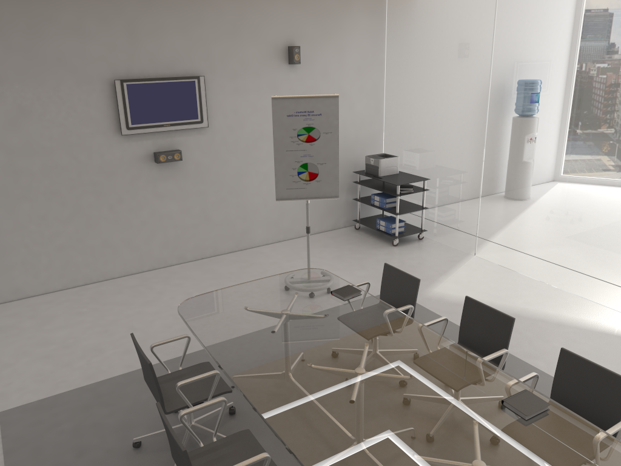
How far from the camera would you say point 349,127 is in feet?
24.8

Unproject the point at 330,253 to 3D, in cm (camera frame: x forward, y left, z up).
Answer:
(697, -26, -27)

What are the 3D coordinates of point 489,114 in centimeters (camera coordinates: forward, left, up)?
(620, -206, 137)

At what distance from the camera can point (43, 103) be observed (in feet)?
18.0

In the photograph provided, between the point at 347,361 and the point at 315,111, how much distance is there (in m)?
2.86

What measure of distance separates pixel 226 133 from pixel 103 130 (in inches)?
56.7

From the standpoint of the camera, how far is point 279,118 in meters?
5.31

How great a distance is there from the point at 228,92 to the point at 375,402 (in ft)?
15.2

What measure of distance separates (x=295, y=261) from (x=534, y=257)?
2.80 meters

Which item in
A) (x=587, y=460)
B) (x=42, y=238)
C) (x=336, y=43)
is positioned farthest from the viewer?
(x=336, y=43)

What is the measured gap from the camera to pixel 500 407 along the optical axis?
2.82 meters

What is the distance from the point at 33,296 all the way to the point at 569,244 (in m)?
5.79

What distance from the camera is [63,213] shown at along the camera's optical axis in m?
5.86

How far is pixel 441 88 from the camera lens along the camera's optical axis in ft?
22.1

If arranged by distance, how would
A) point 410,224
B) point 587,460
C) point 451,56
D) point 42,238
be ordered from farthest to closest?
1. point 410,224
2. point 451,56
3. point 42,238
4. point 587,460

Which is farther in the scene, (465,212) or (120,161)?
(465,212)

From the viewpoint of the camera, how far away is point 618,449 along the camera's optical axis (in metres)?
2.51

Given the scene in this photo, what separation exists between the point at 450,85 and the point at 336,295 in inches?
147

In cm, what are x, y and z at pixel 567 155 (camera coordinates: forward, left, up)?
(547, -261, 79)

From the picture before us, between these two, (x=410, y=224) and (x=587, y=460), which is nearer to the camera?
(x=587, y=460)

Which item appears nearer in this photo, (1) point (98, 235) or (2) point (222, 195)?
(1) point (98, 235)

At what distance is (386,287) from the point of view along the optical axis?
4.52m

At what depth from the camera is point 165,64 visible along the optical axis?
6.01 metres
